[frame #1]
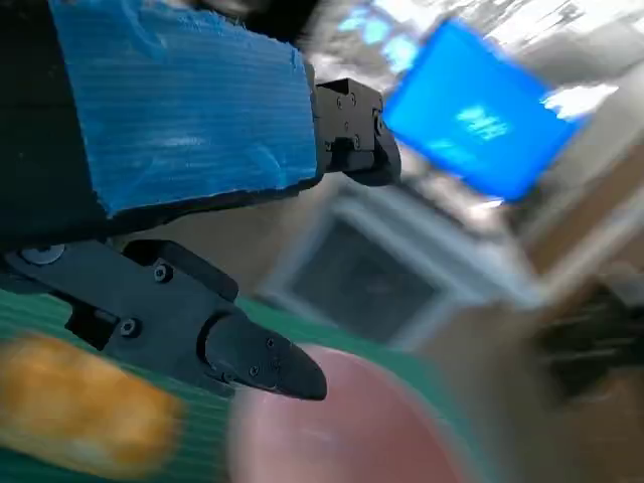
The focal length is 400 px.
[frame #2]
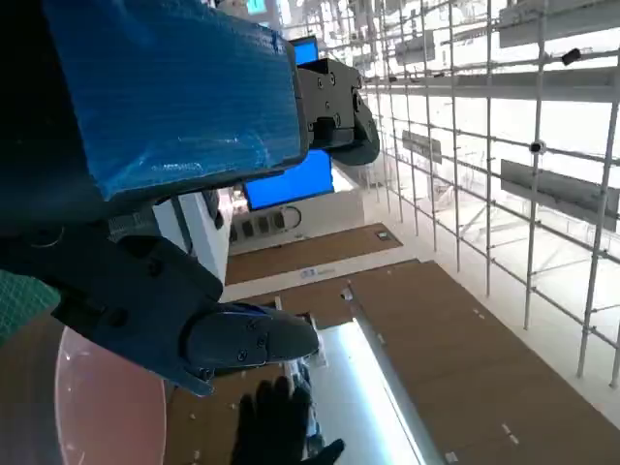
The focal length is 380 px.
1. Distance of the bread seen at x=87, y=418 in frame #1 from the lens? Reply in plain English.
It's roughly 23.2 centimetres from the lens.
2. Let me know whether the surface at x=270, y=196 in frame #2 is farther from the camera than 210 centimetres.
no
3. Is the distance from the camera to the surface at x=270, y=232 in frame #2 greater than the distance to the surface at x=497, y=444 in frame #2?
yes
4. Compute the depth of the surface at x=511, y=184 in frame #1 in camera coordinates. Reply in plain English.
The surface at x=511, y=184 in frame #1 sits about 125.6 centimetres away.
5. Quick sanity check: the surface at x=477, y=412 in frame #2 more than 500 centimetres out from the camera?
no
